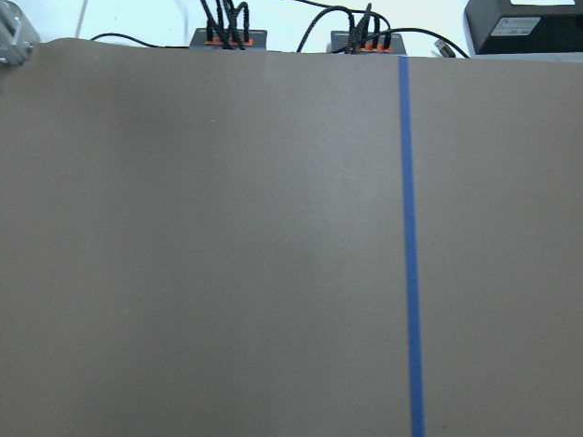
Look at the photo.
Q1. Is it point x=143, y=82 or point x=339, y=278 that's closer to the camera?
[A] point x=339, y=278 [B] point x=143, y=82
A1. [A] point x=339, y=278

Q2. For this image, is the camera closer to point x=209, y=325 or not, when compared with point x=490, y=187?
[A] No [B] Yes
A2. [B] Yes

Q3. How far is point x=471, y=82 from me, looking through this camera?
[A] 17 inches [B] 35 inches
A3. [A] 17 inches

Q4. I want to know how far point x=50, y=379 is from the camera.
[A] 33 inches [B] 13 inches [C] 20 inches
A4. [B] 13 inches

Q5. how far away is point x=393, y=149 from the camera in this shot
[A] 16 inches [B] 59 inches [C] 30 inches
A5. [A] 16 inches

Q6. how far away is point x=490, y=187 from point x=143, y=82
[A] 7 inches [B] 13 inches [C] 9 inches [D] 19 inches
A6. [B] 13 inches

